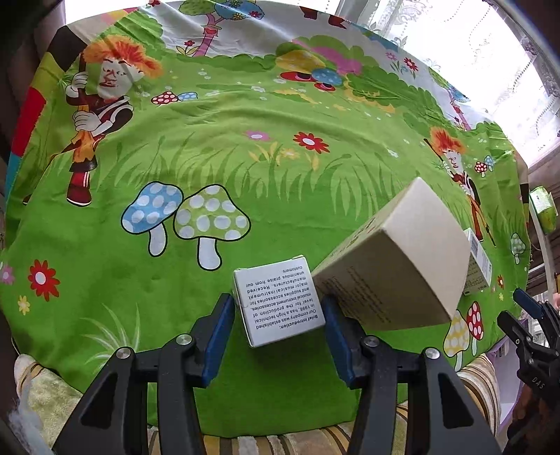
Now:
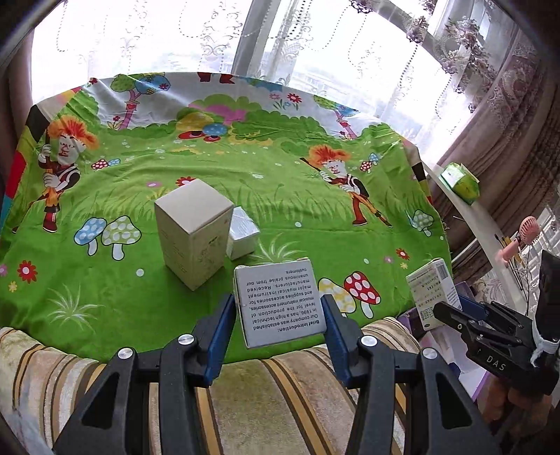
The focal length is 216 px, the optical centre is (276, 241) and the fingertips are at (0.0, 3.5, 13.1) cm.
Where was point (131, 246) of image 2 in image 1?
[233, 246]
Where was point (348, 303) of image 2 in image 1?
[466, 339]
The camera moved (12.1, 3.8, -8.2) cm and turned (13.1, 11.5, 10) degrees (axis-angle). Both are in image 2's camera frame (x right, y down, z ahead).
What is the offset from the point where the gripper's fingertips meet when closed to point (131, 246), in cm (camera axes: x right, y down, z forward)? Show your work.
Match in image 1: (233, 246)
Lens distortion: large, but it mostly cancels out here
Without the rotation = (233, 246) rotated by (-13.1, -11.5, -10) degrees = (189, 311)
Shift in y = 311 - 246 = 65 px
Pixels from centre = 311 - 241 = 70 px
Depth = (focal length × move down - pixels from centre × move ahead) / shift = (216 × 3.8 - 70 × (-8.2)) / 65 = (820.8 - (-574)) / 65 = 1394.8 / 65 = 21.5 cm
Right of the camera ≈ -17.2 cm
Down from the camera ≈ 0.6 cm
From the fingertips = (right, down, depth) - fingertips = (-17.2, 0.6, 21.5) - (0.0, 3.5, 13.1) = (-17.2, -2.9, 8.4) cm
Would the fingertips close on that exact spot? no
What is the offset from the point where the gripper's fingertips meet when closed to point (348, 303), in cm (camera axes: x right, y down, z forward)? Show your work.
Match in image 1: (466, 339)
Lens distortion: too large to triangulate
Depth ≈ 26.3 cm
Right of the camera ≈ 9.5 cm
Down from the camera ≈ 8.0 cm
From the fingertips = (right, down, depth) - fingertips = (9.5, 8.0, 26.3) - (0.0, 3.5, 13.1) = (9.5, 4.5, 13.2) cm
Would the fingertips close on that exact spot? no
